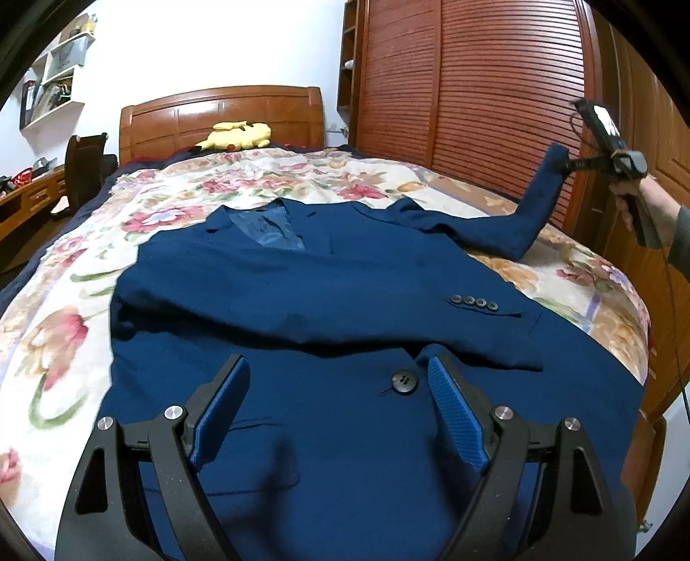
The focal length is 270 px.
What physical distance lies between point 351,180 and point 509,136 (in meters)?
0.561

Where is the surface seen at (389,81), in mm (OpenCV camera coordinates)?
(258, -1069, 1049)

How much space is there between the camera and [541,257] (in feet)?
1.340

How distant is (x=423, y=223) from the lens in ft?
1.360

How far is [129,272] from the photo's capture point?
214mm

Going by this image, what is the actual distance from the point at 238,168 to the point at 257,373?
44.03 inches

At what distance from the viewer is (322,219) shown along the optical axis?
0.455 meters

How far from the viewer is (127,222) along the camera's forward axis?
0.457 meters

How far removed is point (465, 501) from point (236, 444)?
13.5cm

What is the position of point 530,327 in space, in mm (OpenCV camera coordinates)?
(202, 40, 228)

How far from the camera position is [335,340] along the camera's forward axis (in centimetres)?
19.8

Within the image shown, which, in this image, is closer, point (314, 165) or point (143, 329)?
point (143, 329)

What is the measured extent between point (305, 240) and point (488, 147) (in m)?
0.783

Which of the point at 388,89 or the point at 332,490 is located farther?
the point at 388,89

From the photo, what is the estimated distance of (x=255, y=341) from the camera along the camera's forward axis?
204 mm

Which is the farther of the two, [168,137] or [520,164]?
[168,137]

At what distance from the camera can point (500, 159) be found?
0.694 m

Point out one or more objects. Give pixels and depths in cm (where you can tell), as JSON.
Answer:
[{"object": "yellow plush toy", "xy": [237, 134], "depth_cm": 124.0}, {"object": "chair", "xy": [81, 173]}, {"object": "slatted wooden wardrobe", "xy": [475, 96], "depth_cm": 67.9}, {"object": "wooden headboard", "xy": [224, 117], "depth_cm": 127.9}, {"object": "navy blue suit jacket", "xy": [345, 277], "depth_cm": 28.1}, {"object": "floral bed cover", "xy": [64, 301]}]
